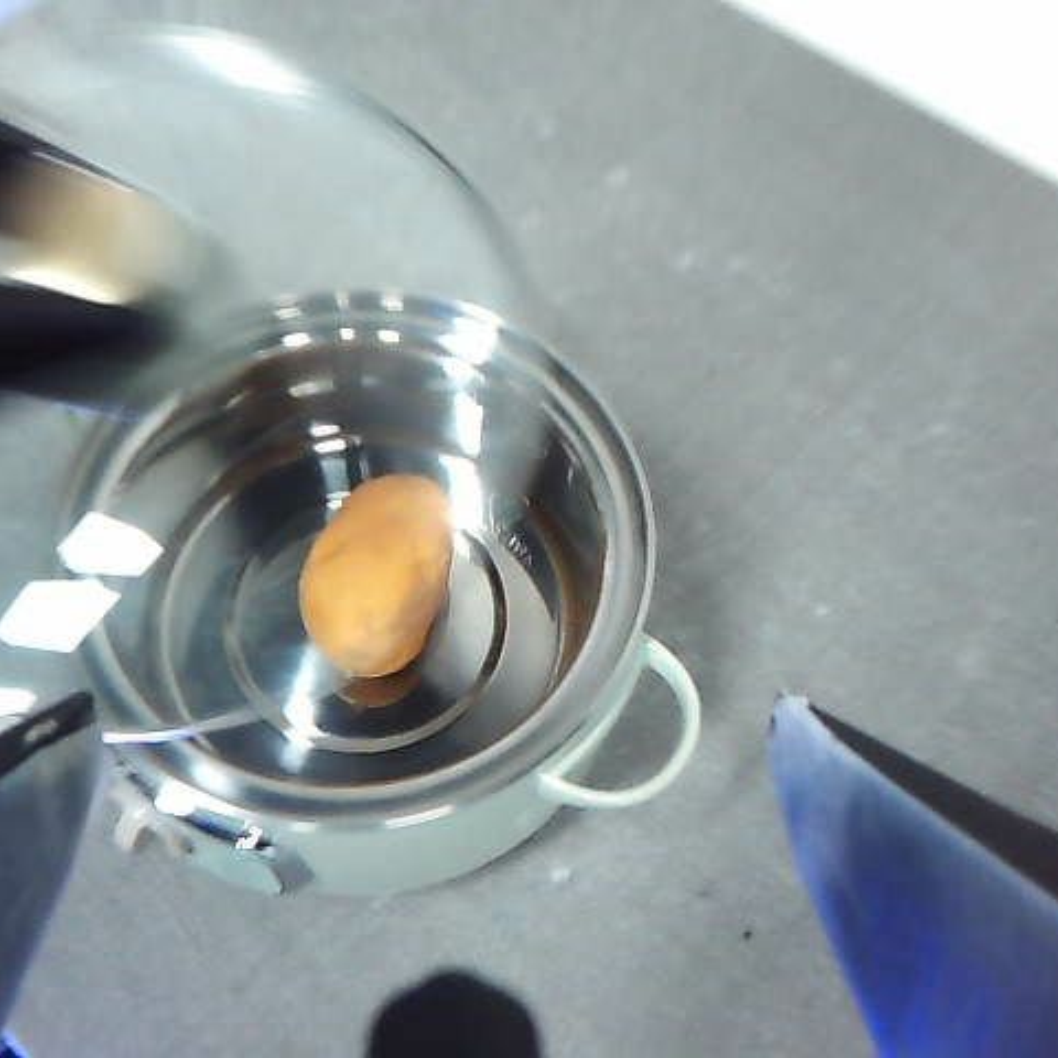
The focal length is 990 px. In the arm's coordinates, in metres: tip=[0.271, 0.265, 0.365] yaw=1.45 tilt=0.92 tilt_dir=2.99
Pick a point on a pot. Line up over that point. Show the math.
Pot: pixel (393, 369)
Spot straight below the gripper: (396, 1007)
Offset right in the image ≈ -0.011 m
Offset up in the image ≈ 0.246 m
Image right, in the arm's axes = (cos(yaw), sin(yaw)) = (cos(1.45), sin(1.45)) = (0.121, 0.993)
Image up, in the arm's axes = (-sin(yaw), cos(yaw)) = (-0.993, 0.121)
Move = offset right · image right + offset up · image up = -0.011 · (0.121, 0.993) + 0.246 · (-0.993, 0.121) = (-0.246, 0.019) m
Target = tip + move = (0.271, 0.265) + (-0.246, 0.019) = (0.025, 0.284) m
Length of the move = √((-0.246)² + 0.019²) = 0.247 m
Lined up before the move (within 0.02 m)? 0.247 ≥ 0.02, so no
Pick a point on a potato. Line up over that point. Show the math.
Potato: pixel (373, 574)
Spot straight below the gripper: (396, 1007)
Offset right in the image ≈ -0.017 m
Offset up in the image ≈ 0.153 m
Image right, in the arm's axes = (cos(yaw), sin(yaw)) = (cos(1.45), sin(1.45)) = (0.121, 0.993)
Image up, in the arm's axes = (-sin(yaw), cos(yaw)) = (-0.993, 0.121)
Move = offset right · image right + offset up · image up = -0.017 · (0.121, 0.993) + 0.153 · (-0.993, 0.121) = (-0.154, 0.002) m
Target = tip + move = (0.271, 0.265) + (-0.154, 0.002) = (0.117, 0.267) m
Length of the move = √((-0.154)² + 0.002²) = 0.154 m
Lined up before the move (within 0.02 m)? 0.154 ≥ 0.02, so no
